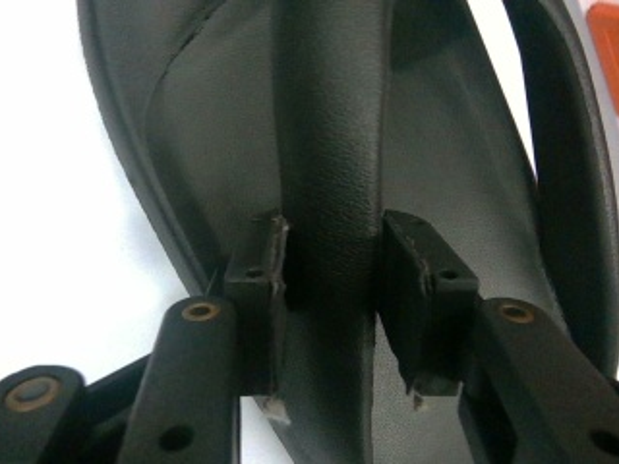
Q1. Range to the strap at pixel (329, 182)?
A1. approx. 9.1 cm

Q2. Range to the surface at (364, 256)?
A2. approx. 9.4 cm

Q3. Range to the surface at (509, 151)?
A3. approx. 15.8 cm

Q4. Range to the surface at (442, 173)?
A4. approx. 15.3 cm

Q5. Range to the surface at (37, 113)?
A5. approx. 13.2 cm

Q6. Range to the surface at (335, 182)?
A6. approx. 9.1 cm

